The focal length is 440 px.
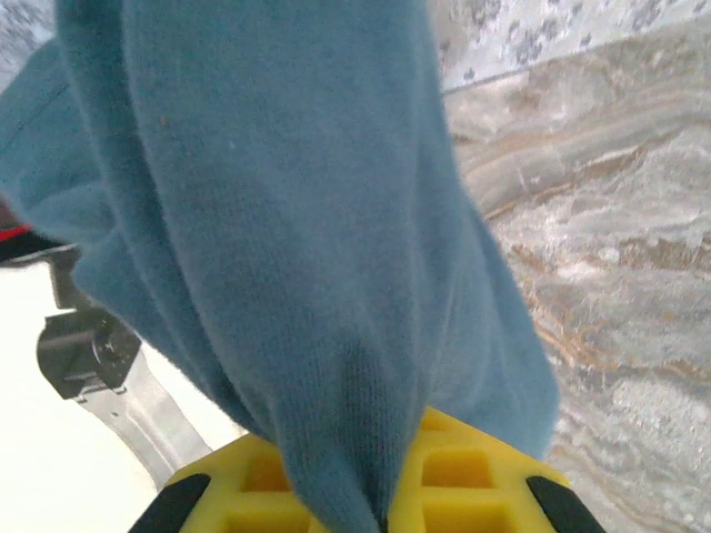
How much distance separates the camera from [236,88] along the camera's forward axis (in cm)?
7.0

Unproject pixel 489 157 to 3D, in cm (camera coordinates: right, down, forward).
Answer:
(11.5, -9.9, 39.0)

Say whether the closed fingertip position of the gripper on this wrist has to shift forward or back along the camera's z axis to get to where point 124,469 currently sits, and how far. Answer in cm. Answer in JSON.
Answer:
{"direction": "forward", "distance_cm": 17.3}

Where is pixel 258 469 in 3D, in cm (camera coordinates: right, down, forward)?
(-1.6, 3.1, 6.7)

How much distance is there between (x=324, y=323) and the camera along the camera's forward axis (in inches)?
2.53

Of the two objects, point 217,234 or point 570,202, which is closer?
point 217,234

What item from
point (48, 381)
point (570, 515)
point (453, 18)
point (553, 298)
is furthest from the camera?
point (553, 298)

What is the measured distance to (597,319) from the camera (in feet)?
1.147

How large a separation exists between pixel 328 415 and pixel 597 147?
413 mm

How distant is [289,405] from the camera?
0.199 feet

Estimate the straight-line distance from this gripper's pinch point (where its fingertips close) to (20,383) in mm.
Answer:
266

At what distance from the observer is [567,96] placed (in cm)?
40.4

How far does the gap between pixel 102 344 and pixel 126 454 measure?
0.228 feet

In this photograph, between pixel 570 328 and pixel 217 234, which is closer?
pixel 217 234

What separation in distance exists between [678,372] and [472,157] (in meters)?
0.240

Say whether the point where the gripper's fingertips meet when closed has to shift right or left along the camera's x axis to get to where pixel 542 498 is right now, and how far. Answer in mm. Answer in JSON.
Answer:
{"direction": "right", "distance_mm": 23}

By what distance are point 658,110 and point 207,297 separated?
0.470 metres

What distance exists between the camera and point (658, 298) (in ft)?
1.155

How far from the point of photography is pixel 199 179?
6.3cm

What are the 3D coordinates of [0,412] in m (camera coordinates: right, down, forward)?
(-0.213, 0.086, 0.255)

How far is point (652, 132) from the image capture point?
0.391 metres

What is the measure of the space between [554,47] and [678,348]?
0.281 m

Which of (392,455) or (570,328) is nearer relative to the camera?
(392,455)

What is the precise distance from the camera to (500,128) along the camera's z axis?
0.397 meters

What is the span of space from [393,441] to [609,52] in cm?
48.0

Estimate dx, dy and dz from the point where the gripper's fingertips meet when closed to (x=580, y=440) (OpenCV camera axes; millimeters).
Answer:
(165, 96, 233)

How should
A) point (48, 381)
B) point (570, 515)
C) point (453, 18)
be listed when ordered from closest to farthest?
point (570, 515) < point (48, 381) < point (453, 18)
